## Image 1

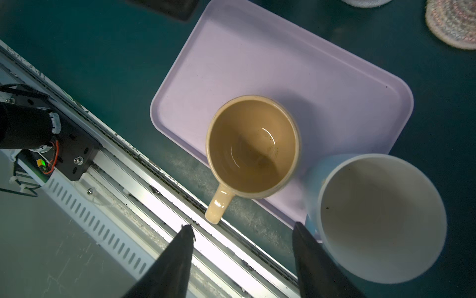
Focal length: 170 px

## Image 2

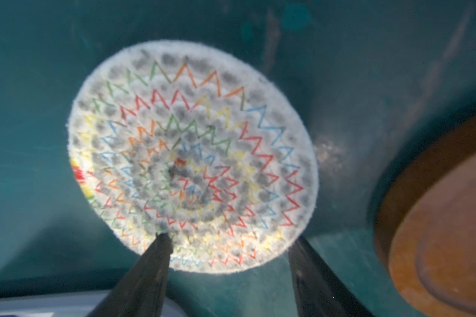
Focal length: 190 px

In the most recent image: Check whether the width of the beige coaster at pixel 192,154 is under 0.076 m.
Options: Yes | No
No
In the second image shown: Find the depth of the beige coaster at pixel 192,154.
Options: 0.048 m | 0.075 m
0.075 m
